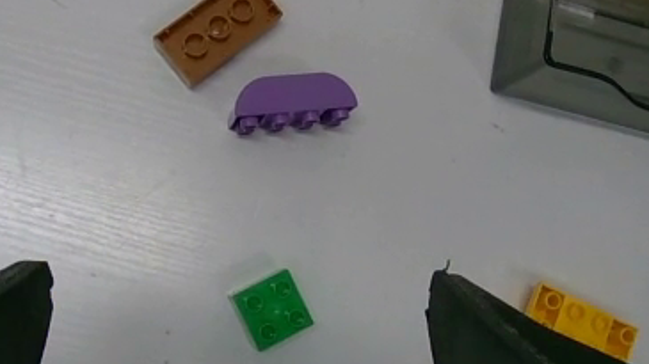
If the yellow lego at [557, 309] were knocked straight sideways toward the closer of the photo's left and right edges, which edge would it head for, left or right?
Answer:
right
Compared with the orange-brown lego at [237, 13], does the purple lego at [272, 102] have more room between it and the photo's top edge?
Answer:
yes
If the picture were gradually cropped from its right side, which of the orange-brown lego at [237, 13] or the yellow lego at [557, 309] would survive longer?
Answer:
the orange-brown lego
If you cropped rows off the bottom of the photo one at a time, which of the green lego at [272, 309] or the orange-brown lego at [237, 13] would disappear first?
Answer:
the green lego
